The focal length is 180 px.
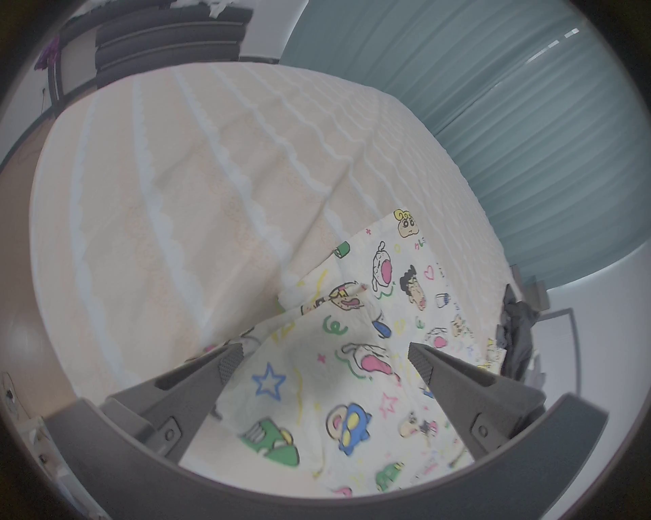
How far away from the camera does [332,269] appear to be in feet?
0.49

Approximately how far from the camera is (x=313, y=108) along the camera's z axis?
0.26 m

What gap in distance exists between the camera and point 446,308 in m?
0.25

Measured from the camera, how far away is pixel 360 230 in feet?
0.66

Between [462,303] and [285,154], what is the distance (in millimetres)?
397

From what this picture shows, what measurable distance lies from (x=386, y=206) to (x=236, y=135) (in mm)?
220

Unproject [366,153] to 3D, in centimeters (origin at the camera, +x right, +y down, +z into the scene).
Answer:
(7.4, -18.9, 27.8)

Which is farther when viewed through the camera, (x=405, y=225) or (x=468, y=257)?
(x=468, y=257)

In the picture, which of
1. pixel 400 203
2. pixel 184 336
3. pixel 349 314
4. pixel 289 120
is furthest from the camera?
pixel 400 203

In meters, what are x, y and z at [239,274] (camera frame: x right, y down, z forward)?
(-0.062, 0.011, 0.122)

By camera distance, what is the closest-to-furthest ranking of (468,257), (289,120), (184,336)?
(184,336) < (289,120) < (468,257)

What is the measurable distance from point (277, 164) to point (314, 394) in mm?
217

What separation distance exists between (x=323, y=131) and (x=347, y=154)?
5.6 cm

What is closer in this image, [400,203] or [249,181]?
[249,181]

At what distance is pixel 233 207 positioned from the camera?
0.14 m

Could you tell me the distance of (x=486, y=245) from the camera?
559 mm

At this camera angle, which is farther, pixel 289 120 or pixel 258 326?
pixel 289 120

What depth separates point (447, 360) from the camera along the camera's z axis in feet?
0.20

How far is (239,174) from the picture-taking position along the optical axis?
0.15 m

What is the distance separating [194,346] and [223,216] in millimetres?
100

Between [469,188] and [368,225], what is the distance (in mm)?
1015

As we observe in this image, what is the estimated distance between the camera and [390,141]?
0.37 meters

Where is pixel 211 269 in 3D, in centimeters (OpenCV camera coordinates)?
(-8.1, 0.7, 11.3)
